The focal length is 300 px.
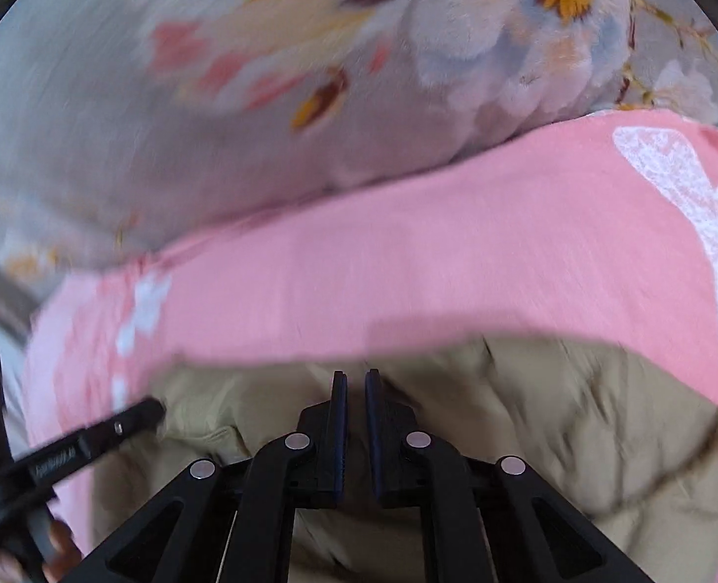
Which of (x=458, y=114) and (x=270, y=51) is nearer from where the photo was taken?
(x=270, y=51)

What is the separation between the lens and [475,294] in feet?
0.537

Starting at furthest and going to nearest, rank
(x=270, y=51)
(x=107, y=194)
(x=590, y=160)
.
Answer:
(x=107, y=194)
(x=590, y=160)
(x=270, y=51)

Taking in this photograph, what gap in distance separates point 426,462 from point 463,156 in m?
0.251

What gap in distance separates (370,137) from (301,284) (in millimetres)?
122

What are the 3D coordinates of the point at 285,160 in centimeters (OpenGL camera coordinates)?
(-5.6, 10.3, -21.8)

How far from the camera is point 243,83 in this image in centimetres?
14.3

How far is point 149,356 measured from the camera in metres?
0.260

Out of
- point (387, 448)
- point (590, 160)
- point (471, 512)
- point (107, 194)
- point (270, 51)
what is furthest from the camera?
point (107, 194)

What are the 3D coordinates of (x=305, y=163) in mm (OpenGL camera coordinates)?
(-42, 102, -225)

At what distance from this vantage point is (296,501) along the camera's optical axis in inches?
2.38

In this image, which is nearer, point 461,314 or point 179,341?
point 461,314

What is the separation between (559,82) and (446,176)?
13.8 cm

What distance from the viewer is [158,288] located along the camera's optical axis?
0.311 meters

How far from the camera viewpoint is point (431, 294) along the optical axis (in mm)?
176

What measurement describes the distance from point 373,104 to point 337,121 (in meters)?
0.027

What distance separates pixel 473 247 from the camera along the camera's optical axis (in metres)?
0.183

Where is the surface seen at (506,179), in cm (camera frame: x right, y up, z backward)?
(11.6, 8.9, -20.9)

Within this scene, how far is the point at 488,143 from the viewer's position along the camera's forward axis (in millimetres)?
229

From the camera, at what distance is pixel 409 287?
186 mm

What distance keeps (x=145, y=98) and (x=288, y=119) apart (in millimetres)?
103

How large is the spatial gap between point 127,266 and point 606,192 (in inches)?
22.49
